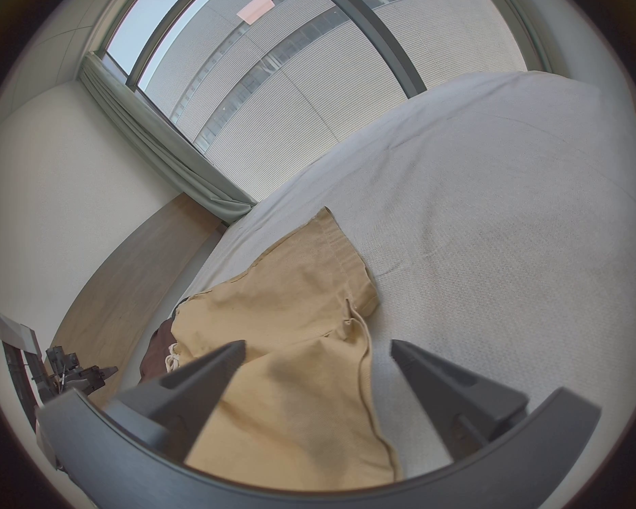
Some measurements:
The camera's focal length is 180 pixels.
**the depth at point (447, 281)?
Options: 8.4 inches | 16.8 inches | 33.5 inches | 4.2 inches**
4.2 inches

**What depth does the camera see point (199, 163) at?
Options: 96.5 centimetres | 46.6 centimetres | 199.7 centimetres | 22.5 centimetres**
96.5 centimetres

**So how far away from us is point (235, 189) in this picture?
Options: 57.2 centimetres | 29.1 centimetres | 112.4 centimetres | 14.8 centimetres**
112.4 centimetres

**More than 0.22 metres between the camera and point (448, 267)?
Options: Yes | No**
No

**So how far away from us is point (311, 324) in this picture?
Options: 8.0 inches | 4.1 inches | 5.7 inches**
5.7 inches

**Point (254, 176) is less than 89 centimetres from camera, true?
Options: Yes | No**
No

